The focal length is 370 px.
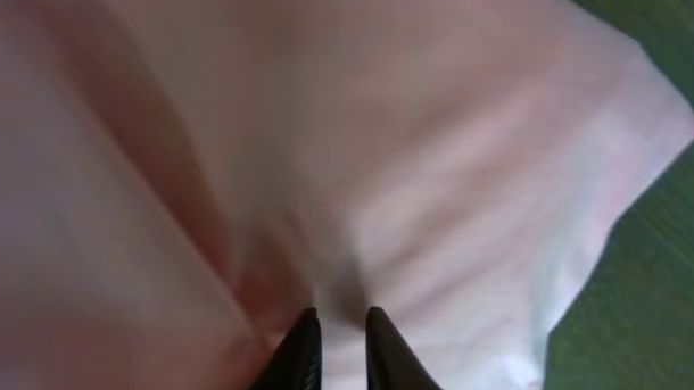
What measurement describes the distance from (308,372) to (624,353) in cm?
23.0

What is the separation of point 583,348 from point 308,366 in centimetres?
20.5

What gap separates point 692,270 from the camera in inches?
8.59

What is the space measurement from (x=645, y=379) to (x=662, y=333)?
29mm

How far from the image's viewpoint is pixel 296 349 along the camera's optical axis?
0.231 ft

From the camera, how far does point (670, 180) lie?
0.211 meters

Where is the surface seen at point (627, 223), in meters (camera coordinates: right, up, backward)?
(0.159, -0.016, -0.208)

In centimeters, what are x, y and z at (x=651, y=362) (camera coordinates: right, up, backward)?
(18.1, -9.9, -21.7)

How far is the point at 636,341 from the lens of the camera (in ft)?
0.701

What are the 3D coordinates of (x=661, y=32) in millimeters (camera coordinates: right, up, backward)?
(175, 91, -204)

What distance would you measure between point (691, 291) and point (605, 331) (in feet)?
0.204

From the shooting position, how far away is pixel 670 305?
0.712ft

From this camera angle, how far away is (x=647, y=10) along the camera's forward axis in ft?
0.660

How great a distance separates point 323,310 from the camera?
10.0 cm

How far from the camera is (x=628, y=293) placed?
0.691 feet

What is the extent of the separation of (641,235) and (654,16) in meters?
0.122

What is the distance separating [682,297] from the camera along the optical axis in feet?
0.715
